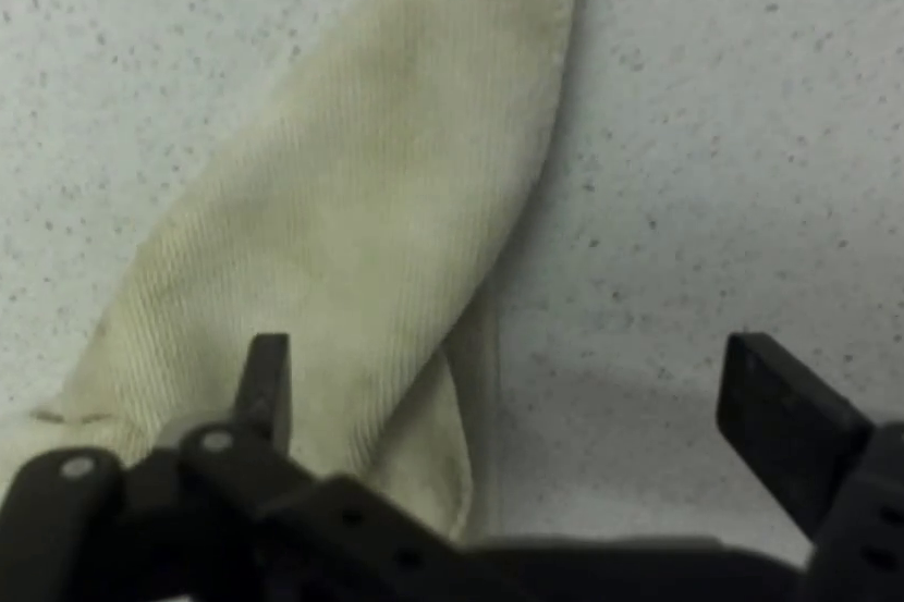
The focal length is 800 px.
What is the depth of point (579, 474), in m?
0.267
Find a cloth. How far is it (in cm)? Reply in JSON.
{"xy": [327, 243], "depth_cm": 23.2}
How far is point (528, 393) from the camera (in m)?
0.256
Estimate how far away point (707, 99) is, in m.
0.220
